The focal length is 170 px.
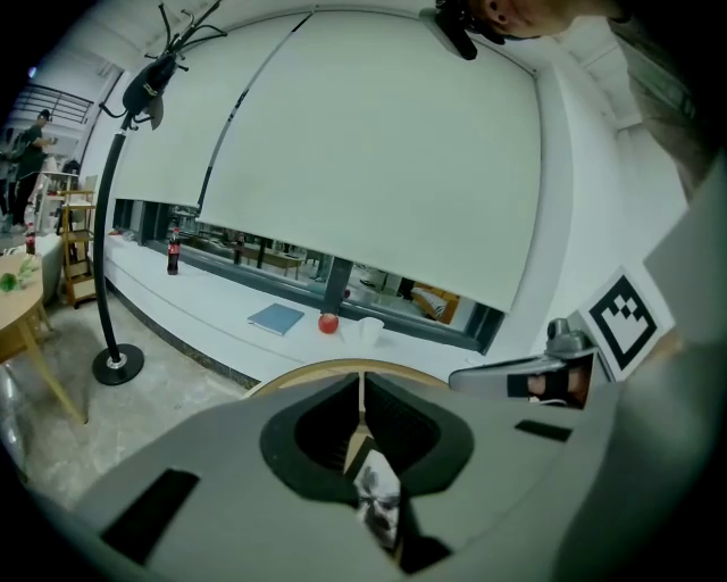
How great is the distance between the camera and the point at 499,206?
0.643m

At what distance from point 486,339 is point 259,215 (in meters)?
1.364

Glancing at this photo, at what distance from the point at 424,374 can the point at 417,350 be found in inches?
11.69

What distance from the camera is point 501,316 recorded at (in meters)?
0.810

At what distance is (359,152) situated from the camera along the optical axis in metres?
0.607

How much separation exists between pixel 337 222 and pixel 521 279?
971 millimetres

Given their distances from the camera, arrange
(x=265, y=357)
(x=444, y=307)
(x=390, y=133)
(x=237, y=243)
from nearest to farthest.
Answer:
(x=265, y=357) → (x=390, y=133) → (x=237, y=243) → (x=444, y=307)

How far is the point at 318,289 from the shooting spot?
3.331 feet

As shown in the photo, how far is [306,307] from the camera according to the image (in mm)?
831

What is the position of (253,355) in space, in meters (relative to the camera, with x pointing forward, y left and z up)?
(0.436, 0.322, -0.191)

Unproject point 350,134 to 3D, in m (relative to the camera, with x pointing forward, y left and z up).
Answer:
(0.588, 0.057, 0.669)

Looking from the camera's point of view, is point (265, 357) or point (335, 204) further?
point (335, 204)

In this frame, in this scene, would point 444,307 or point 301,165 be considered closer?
point 301,165

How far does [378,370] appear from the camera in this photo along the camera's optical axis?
0.457 m

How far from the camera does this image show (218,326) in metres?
0.480

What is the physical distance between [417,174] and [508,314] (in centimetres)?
85.5

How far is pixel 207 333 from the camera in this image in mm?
444

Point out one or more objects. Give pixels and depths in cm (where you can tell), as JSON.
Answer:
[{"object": "white cup", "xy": [370, 331], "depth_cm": 64.6}, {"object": "blue book", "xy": [275, 319], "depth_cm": 61.4}, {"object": "red apple", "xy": [328, 324], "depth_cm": 63.7}, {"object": "white window ledge", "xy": [227, 307]}, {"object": "black coat stand", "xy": [102, 262]}]
